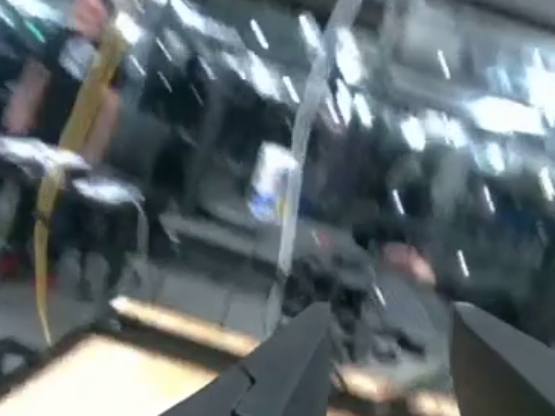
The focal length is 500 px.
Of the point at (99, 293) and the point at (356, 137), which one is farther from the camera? The point at (356, 137) is farther.
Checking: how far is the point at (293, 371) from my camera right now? Close to 0.07 metres.
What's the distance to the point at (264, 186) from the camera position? 1.61 metres.
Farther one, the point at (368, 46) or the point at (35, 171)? It would be the point at (368, 46).
